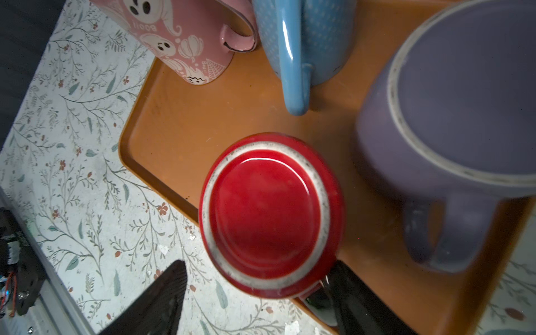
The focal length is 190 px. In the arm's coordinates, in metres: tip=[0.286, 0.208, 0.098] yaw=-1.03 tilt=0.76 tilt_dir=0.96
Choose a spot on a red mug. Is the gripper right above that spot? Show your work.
Red mug: at (267, 214)
Going straight down, the gripper lands at: (256, 270)
Error right in the picture: about 0.006 m
Error up in the picture: about 0.026 m
Picture right, in the arm's axes = (cos(yaw), sin(yaw)) = (cos(-1.03), sin(-1.03)) = (0.515, -0.857)
Picture up, in the arm's axes = (-sin(yaw), cos(yaw)) = (0.857, 0.515)
Move = error right * picture right + error up * picture up = 0.006 * (0.515, -0.857) + 0.026 * (0.857, 0.515) = (0.025, 0.008) m
Goal = tip + move = (0.286, 0.208) + (0.025, 0.008) = (0.311, 0.216) m
Length of the move = sqrt(0.025^2 + 0.008^2) = 0.026 m
Lined up (within 0.02 m)? 0.026 >= 0.02, so no
